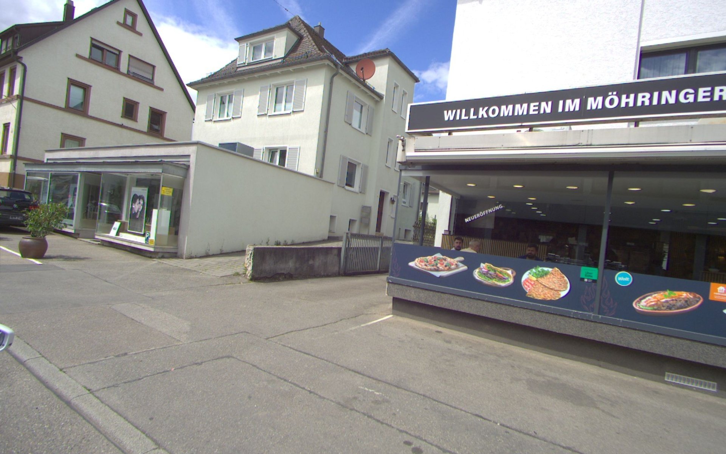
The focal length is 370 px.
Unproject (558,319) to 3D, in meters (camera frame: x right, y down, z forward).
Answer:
(2.72, 1.12, 5.24)

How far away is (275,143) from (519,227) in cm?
1104

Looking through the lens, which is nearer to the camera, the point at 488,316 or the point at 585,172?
the point at 585,172

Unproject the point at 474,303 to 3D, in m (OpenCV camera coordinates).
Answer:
(1.73, 1.01, 5.87)

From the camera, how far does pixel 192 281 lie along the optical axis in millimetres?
7659

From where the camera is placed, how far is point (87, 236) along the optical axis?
12706 millimetres

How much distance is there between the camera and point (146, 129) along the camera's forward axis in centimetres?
2350

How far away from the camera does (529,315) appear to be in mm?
5444

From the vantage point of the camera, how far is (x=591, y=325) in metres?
5.03

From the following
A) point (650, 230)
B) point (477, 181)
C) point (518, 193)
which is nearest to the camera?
point (477, 181)

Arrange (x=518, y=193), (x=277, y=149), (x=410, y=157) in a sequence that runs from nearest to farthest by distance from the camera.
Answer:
(x=410, y=157), (x=518, y=193), (x=277, y=149)

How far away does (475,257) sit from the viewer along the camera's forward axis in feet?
19.4

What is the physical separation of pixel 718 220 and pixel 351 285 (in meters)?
9.71

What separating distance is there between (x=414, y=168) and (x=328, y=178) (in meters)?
10.1

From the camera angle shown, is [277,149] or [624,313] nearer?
[624,313]

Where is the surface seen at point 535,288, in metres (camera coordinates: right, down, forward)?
(2.51, 0.72, 5.47)

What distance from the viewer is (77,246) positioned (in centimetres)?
1103

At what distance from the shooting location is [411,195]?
912 inches

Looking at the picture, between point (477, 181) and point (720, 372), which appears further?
point (477, 181)

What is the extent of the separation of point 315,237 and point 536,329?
10.3 metres

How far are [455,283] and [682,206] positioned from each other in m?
4.85

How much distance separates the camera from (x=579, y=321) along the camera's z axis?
511 centimetres

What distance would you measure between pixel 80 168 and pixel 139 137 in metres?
12.4
